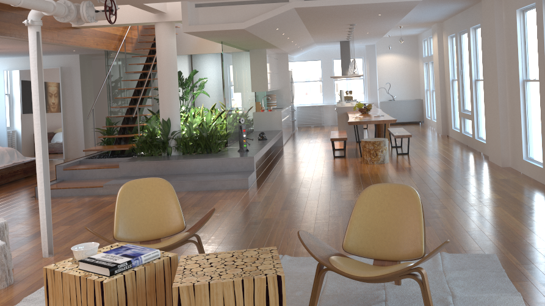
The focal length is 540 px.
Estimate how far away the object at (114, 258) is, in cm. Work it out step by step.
Opposite edges: (78, 267), (160, 252)
Real size ≈ 46.1 cm
Size in pixels = √((160 − 78)² + (267 − 252)²) = 83 px
Depth = focal length × real size / size in pixels = 540 × 46.1 / 83 = 299.9 cm
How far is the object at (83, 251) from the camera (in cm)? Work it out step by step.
Opposite edges: (73, 254), (99, 244)
Real size ≈ 15.9 cm
Size in pixels = √((99 − 73)² + (254 − 244)²) = 28 px
Depth = focal length × real size / size in pixels = 540 × 15.9 / 28 = 306.6 cm
